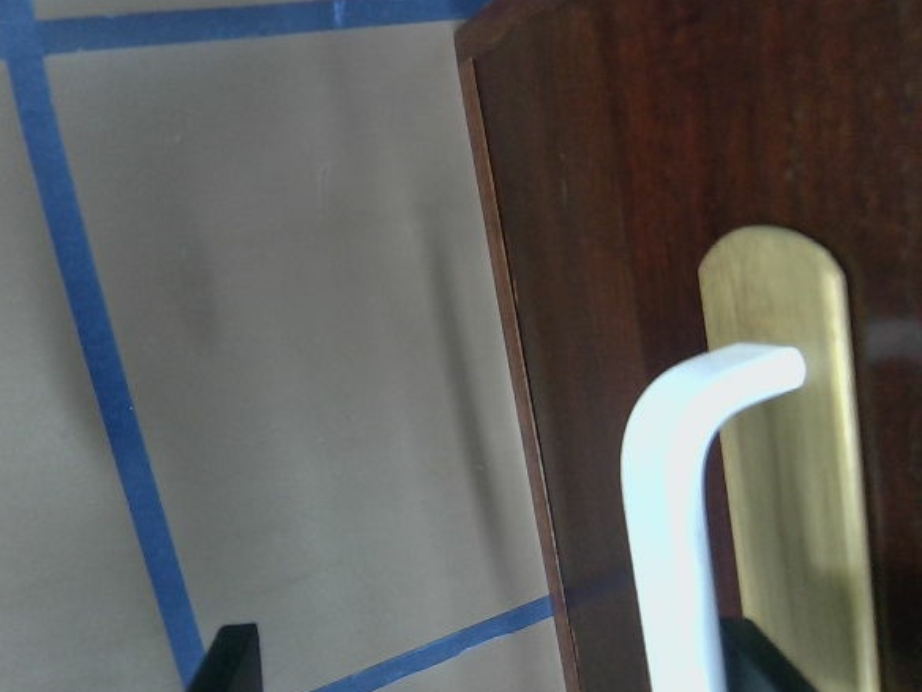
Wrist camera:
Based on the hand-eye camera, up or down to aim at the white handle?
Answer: I'd say up.
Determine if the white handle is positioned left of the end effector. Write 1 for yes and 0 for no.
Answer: 0
